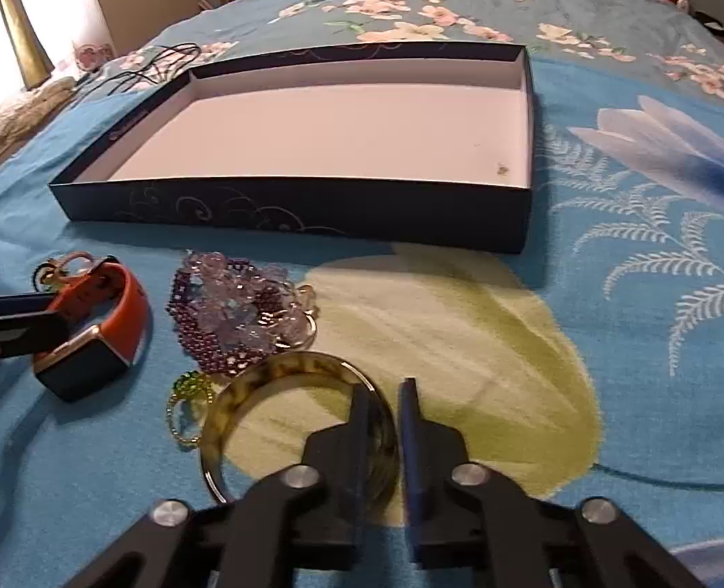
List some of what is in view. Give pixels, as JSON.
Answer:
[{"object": "bangle", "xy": [268, 374]}]

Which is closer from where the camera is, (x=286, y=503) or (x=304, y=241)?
(x=286, y=503)

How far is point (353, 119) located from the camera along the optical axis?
25.6 centimetres

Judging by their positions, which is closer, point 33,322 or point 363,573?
point 363,573

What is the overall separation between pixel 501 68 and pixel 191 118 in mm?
251

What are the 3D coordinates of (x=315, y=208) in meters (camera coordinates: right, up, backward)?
(-0.019, 0.035, -0.170)

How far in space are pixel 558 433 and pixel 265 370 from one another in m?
0.10

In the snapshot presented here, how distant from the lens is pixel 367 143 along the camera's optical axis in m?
0.23

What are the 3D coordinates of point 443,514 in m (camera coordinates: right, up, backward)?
(0.015, -0.042, -0.072)

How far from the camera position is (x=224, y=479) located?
120mm

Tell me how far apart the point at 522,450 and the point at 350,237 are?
11.3cm

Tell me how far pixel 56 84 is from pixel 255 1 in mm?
1442

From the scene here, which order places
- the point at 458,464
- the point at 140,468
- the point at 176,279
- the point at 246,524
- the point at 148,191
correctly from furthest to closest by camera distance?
1. the point at 148,191
2. the point at 176,279
3. the point at 140,468
4. the point at 458,464
5. the point at 246,524

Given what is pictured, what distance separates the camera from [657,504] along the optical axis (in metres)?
0.09

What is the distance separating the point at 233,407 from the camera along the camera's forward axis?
0.447 feet

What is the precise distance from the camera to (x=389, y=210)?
16.0 centimetres

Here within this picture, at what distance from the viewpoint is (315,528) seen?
6.9 centimetres

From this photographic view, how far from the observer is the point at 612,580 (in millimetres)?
46
